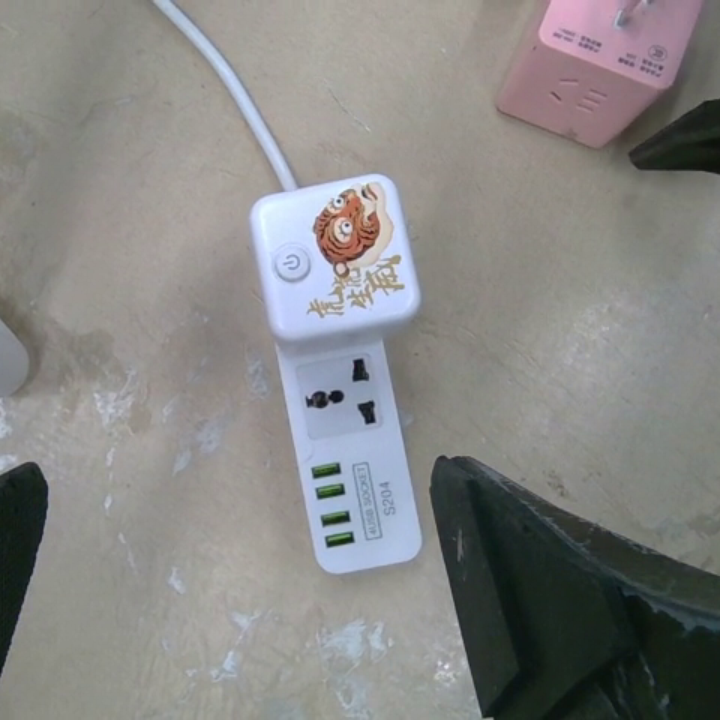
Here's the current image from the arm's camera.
- Which of the plug @ x=602, y=48 or the white power strip @ x=327, y=228 would a wiper moving downward from the image's top border reach sooner?
= the plug
- If you stood facing the lens, would the white power strip @ x=327, y=228 be on your right compared to the plug @ x=602, y=48?
= yes
- If the white power strip @ x=327, y=228 started tipping sideways toward the plug @ x=602, y=48, which side of the white power strip @ x=327, y=228, left or right as the camera sees it, would need a brace?
= right
